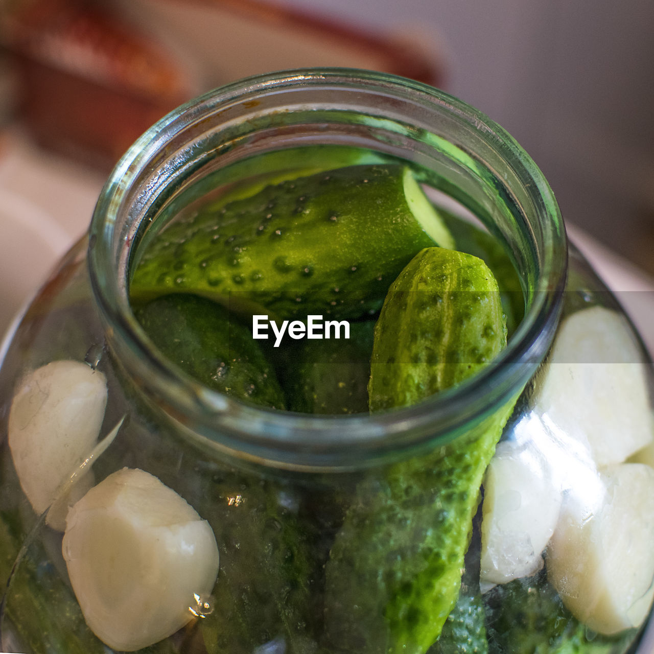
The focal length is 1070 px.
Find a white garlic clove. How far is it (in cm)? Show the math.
Position in the image: (54, 427)
Opposite edges: (34, 511), (74, 361)
Apparent size = sqrt((74 - 34)^2 + (511 - 361)^2) = 155 px
Physical size: about 3.0 cm
Distance from the camera = focal length * physical size / apparent size = 1070 * 3.0 / 155 = 20.7 cm
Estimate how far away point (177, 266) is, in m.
0.21
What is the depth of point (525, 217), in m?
0.20
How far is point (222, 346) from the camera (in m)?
0.21
